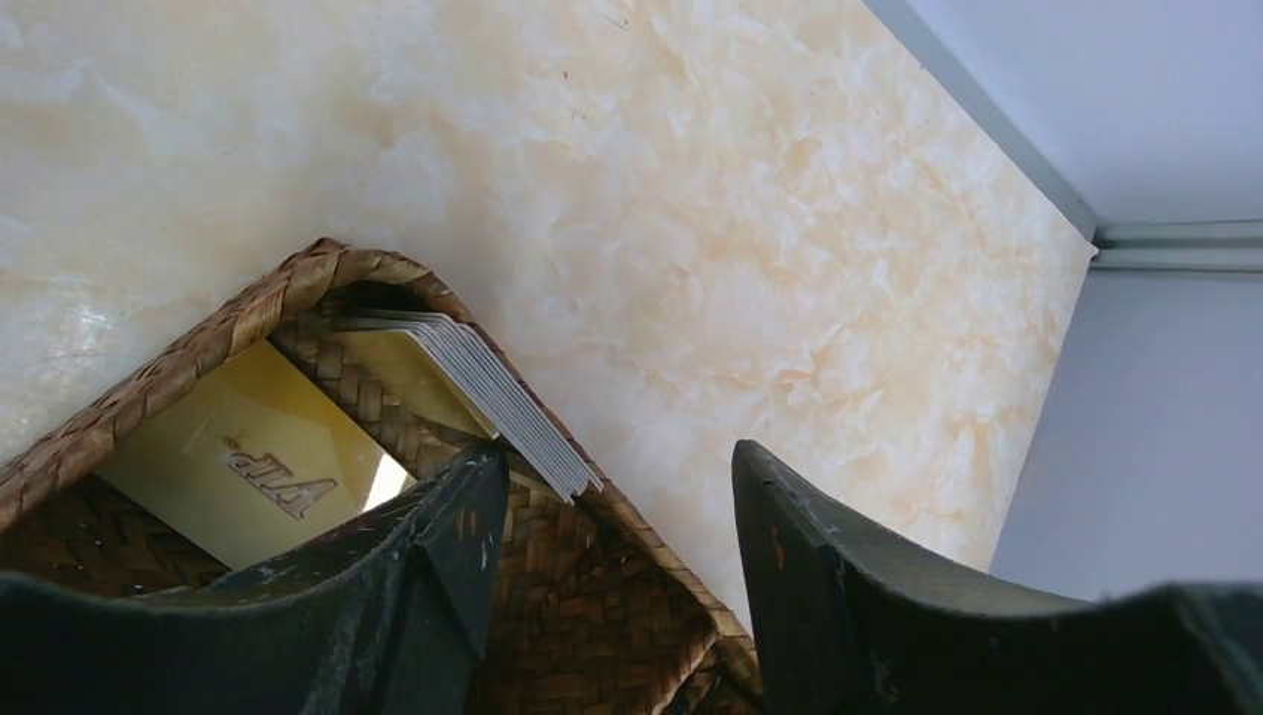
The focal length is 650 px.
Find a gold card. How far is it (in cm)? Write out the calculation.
Pixel: (252, 465)
Opposite edges: (194, 541), (327, 398)
Span in pixels = √((327 - 194)² + (541 - 398)²) = 195 px
Real span ≈ 5.5 cm
Depth = focal length × real span / span in pixels = 650 × 5.5 / 195 = 18.3 cm
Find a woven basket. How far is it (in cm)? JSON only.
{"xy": [615, 636], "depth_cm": 21.7}
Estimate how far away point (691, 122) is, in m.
0.258
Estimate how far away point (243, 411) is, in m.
0.186
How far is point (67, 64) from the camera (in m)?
0.160
